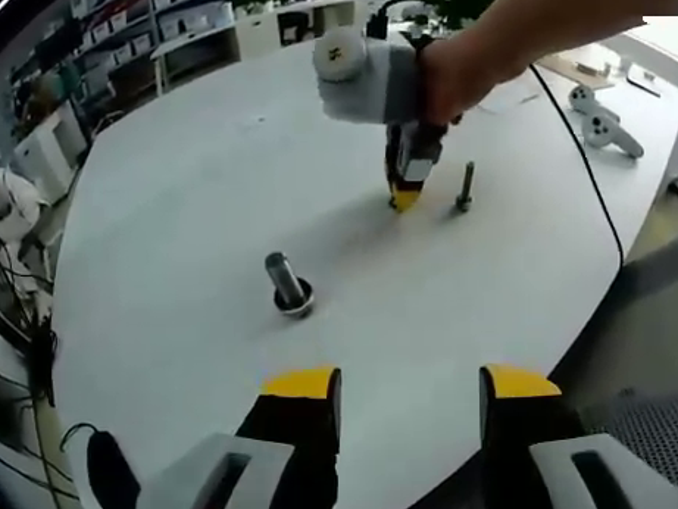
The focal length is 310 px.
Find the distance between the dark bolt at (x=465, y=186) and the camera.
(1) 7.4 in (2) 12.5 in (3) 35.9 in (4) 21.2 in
2
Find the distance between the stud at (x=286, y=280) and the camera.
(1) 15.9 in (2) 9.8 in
2
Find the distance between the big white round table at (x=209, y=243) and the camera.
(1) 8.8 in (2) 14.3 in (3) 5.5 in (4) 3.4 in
2
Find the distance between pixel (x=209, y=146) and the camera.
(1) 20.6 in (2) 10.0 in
1
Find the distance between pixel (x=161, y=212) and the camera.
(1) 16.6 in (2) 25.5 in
1
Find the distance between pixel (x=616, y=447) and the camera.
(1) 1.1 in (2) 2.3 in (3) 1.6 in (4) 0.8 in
3
